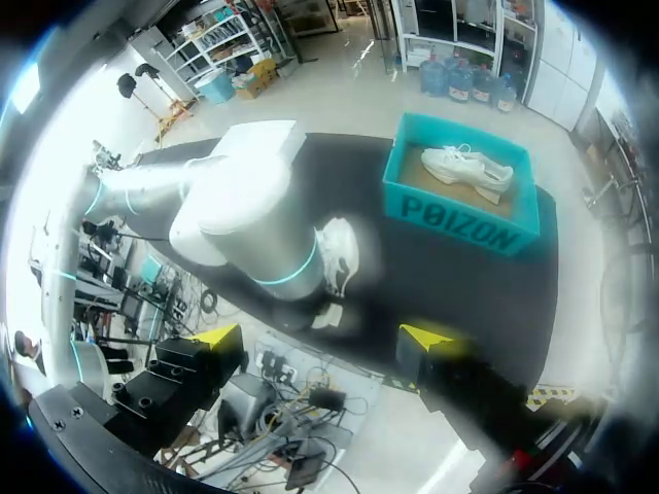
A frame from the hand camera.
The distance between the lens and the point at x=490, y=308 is 0.423 meters.
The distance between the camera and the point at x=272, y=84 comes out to 2.559 meters.
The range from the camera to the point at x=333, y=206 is 0.644 meters.
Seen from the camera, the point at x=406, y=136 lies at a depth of 0.592 meters.
